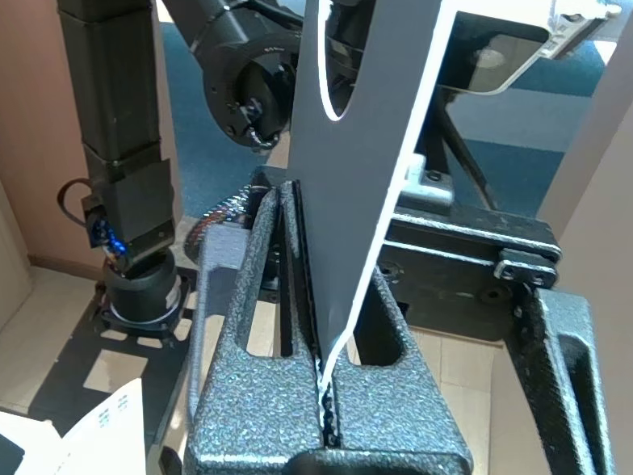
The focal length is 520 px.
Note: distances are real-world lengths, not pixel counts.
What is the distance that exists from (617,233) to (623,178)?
84 millimetres

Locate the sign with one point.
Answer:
(370, 99)

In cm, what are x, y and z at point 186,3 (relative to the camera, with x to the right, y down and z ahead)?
(-8.2, -14.6, 31.4)

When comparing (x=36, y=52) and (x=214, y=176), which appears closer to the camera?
(x=36, y=52)

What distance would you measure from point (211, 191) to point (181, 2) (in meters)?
1.37

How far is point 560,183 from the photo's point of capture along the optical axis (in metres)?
1.17

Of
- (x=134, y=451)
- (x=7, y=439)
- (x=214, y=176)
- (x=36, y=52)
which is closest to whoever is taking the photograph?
(x=7, y=439)

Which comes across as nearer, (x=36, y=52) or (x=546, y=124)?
(x=36, y=52)

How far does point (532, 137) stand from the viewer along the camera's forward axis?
2037 mm

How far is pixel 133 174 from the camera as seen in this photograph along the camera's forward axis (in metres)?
0.48

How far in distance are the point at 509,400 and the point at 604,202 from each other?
44.5cm

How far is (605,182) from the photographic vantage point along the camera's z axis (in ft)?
2.79

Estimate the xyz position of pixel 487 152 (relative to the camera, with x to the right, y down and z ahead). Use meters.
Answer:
(0.603, -0.310, 1.969)

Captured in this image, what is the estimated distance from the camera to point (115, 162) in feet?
1.49

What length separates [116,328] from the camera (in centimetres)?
62.1

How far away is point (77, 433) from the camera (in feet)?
1.07

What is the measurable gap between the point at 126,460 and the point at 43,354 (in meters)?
0.85

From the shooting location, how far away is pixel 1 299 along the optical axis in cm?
112.6
